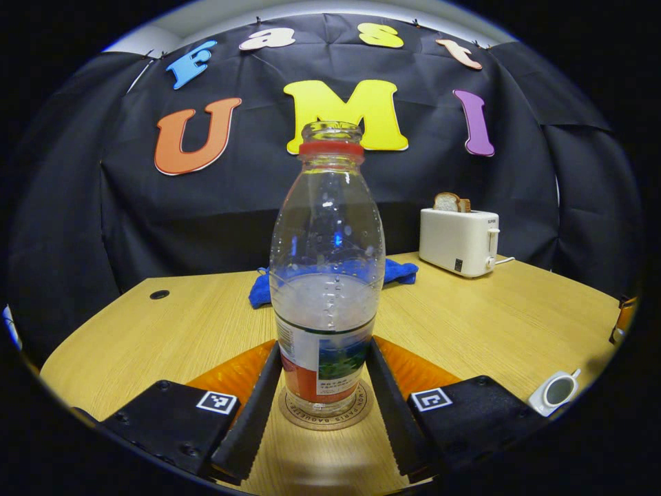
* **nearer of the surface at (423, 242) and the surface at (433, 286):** The surface at (433, 286)
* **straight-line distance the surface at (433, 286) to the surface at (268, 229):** 41.4 cm
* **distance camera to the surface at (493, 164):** 55.9 cm
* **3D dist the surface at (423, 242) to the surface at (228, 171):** 53.7 cm
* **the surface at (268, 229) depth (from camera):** 54.3 cm
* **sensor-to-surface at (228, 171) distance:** 49.7 cm
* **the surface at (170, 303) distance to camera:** 33.0 cm
